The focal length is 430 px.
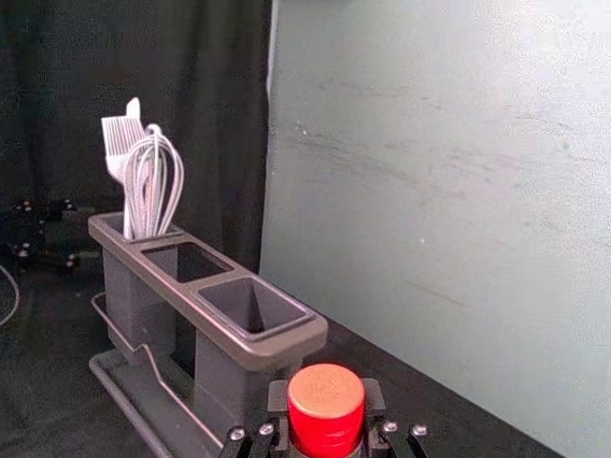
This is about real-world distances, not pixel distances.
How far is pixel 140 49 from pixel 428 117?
22.66 inches

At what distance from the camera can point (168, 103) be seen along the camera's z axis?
912mm

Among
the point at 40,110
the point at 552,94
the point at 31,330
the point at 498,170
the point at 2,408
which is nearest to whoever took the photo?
the point at 2,408

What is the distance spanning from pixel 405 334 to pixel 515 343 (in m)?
0.21

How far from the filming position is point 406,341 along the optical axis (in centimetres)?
85.4

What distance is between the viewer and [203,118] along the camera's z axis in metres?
0.96

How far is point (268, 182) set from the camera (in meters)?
1.05

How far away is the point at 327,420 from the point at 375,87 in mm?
756

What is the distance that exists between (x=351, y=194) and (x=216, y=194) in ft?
1.16

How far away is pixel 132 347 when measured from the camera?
32.9 centimetres

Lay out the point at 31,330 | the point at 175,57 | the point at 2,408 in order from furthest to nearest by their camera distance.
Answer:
the point at 175,57 > the point at 31,330 > the point at 2,408

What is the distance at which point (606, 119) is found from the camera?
0.57 metres

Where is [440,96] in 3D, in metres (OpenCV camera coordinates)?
(0.226, -0.223, 0.721)

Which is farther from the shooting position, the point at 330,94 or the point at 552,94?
the point at 330,94

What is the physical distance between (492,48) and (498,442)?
1.809 ft

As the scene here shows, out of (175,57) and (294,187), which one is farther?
(294,187)

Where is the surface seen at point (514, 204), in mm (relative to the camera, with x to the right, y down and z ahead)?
(328, -38, 671)

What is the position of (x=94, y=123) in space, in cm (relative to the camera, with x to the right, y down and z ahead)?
(-42.4, -21.3, 84.0)

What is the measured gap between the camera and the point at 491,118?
0.67 meters

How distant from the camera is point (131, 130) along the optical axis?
34.3 cm

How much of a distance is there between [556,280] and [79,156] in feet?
2.92

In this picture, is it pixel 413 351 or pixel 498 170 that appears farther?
pixel 413 351

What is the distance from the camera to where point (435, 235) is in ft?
2.53
